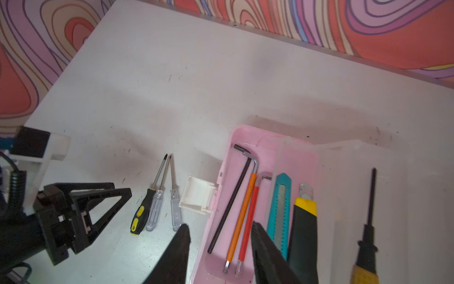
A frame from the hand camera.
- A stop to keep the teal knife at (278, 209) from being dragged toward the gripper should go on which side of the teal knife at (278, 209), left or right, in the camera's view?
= left
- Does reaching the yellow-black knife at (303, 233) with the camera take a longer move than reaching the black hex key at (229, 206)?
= no
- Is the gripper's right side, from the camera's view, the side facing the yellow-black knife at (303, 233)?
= yes
